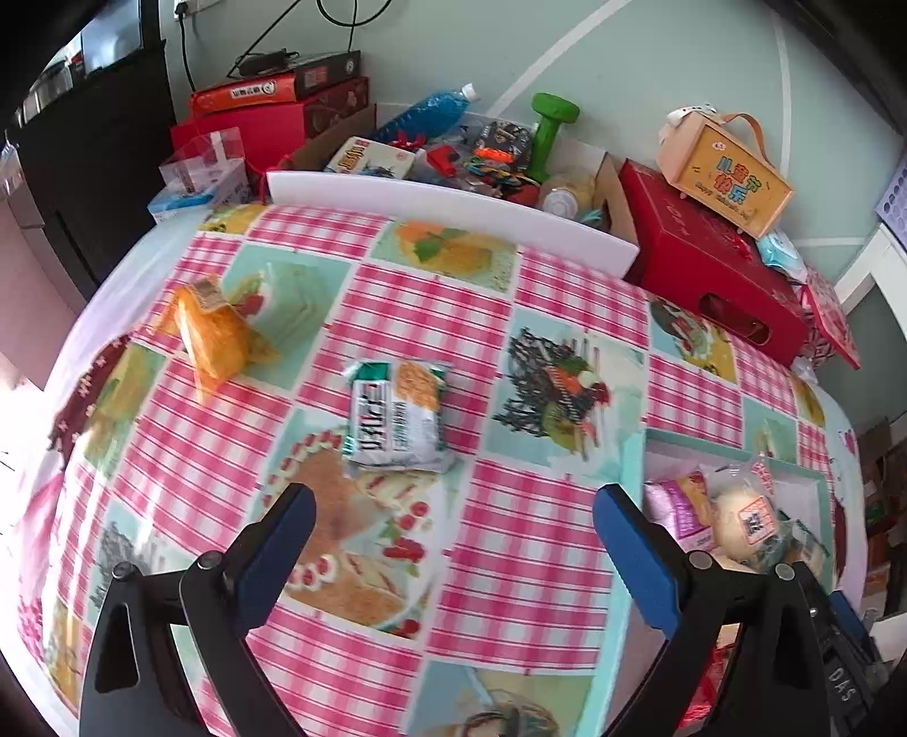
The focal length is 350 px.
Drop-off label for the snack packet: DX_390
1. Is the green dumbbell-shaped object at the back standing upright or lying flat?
Upright
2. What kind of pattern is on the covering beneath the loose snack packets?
Pink-and-white checks with food pictures
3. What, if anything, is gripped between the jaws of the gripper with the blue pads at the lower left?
Nothing
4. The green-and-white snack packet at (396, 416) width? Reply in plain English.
Just about 52mm.
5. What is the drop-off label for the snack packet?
DX_390
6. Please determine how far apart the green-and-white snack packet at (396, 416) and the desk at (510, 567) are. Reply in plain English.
Just about 110mm.
